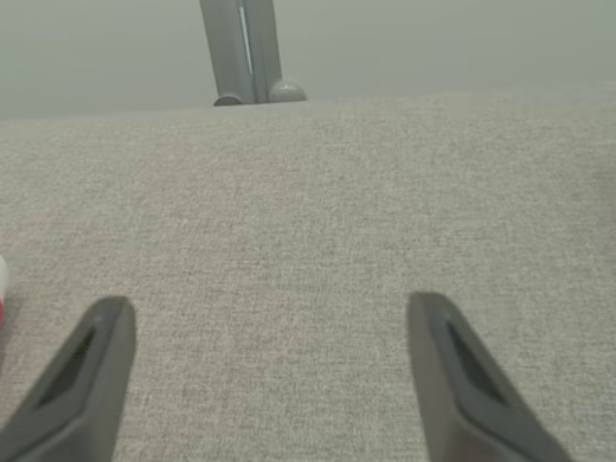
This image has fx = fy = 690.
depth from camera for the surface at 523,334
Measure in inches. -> 9.0
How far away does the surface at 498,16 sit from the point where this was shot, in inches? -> 24.8
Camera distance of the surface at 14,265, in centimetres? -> 27.7
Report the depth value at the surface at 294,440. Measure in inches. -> 7.9
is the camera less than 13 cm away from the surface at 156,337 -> no
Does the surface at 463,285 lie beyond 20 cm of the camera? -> yes
